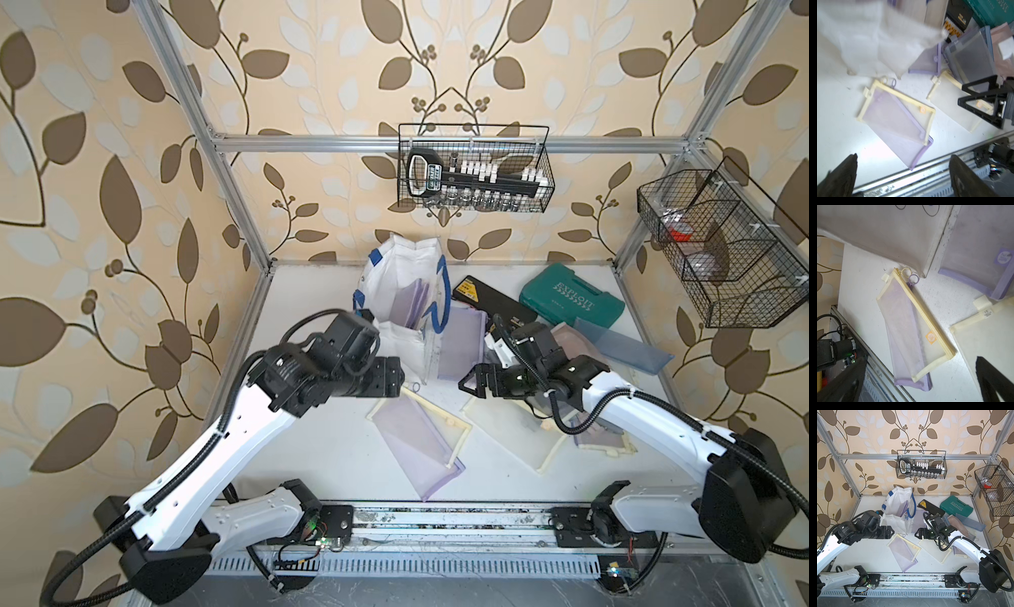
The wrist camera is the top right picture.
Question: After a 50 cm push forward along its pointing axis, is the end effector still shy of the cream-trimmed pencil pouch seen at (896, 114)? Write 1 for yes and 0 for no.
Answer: 0

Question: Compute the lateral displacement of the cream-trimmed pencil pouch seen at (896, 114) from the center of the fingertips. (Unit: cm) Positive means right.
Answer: -2.2

